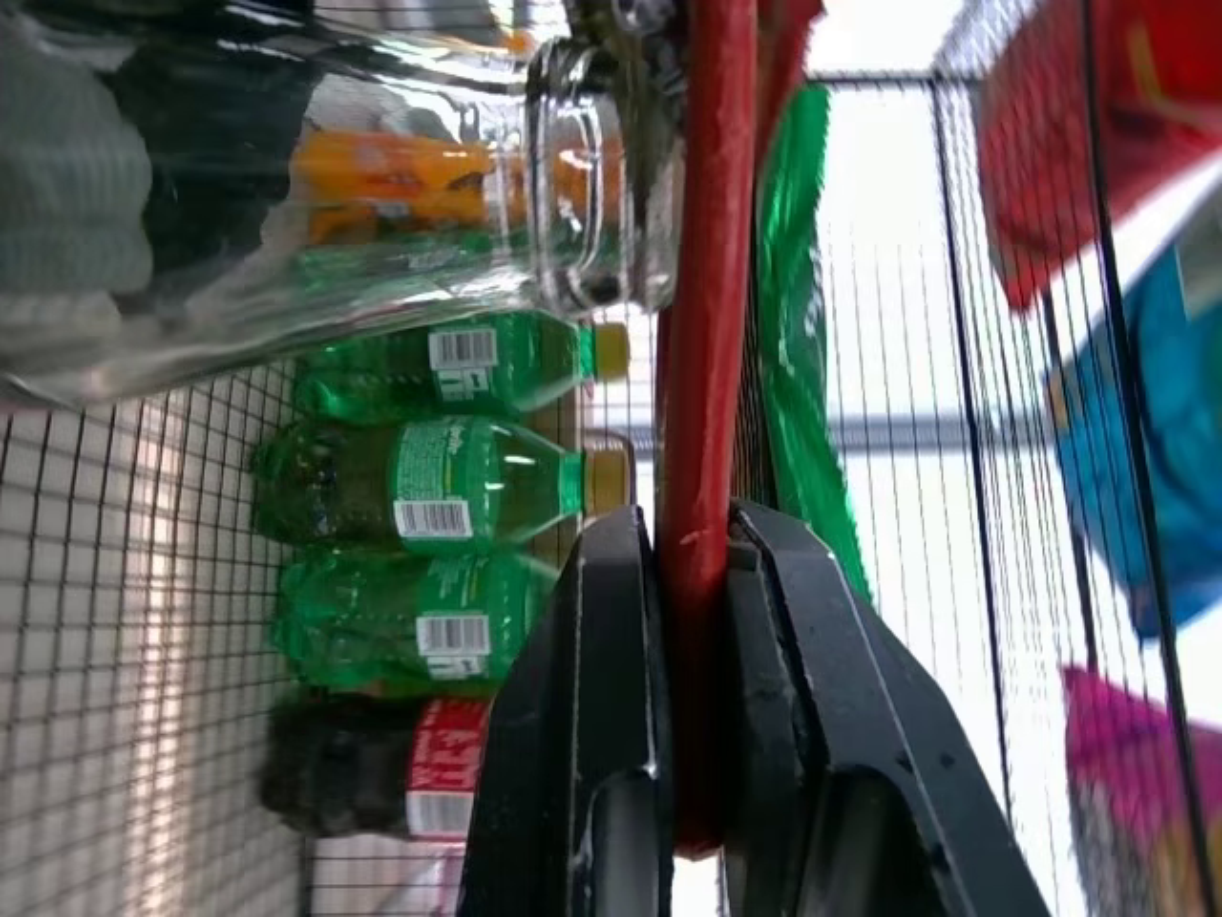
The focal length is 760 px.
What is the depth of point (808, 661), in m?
0.063
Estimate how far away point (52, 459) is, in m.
0.208
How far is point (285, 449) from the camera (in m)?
0.331
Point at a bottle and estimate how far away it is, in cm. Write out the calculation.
Position in the image: (447, 486)
Endpoints: (256, 486), (627, 486)
Apparent size = 627 − 256 = 371 px
Physical size ≈ 15.8 cm
Distance = focal length × physical size / apparent size = 760 × 15.8 / 371 = 32.4 cm
